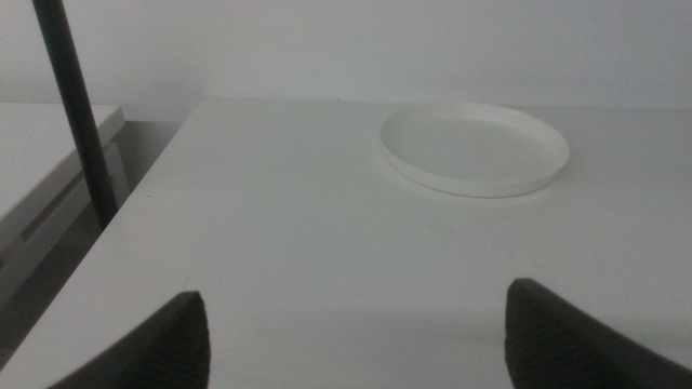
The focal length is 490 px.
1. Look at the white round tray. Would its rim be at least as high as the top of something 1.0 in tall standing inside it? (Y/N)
N.
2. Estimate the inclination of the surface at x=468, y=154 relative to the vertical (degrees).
About 90°.
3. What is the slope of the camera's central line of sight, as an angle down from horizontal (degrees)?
About 32°.
